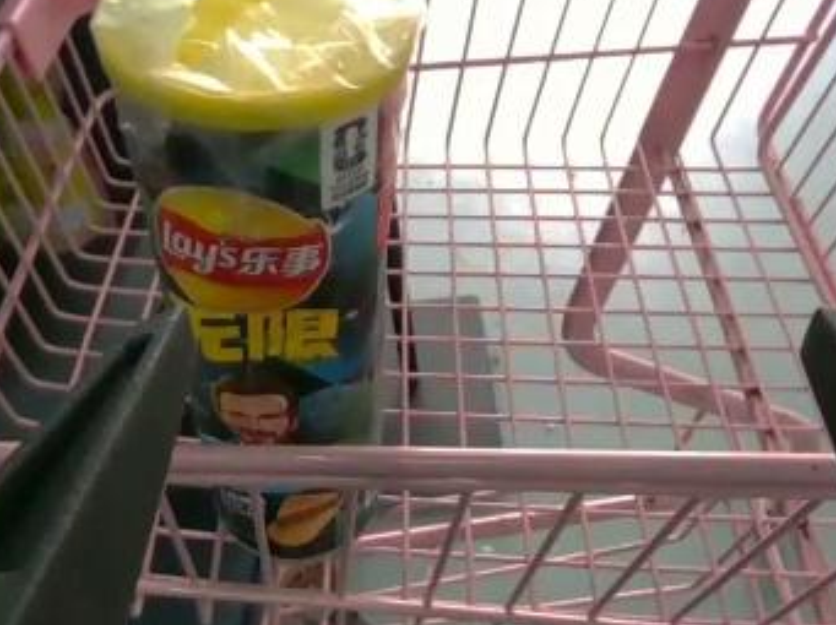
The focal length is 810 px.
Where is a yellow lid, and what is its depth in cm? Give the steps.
Location: (253, 28)
Opposite edges: (94, 31), (418, 31)
Apparent size = 418 - 94 = 324 px
Real size ≈ 6.4 cm
Depth = focal length × real size / apparent size = 810 × 6.4 / 324 = 16.0 cm
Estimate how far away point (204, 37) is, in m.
0.156
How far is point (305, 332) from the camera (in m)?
0.202
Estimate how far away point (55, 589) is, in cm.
7.8
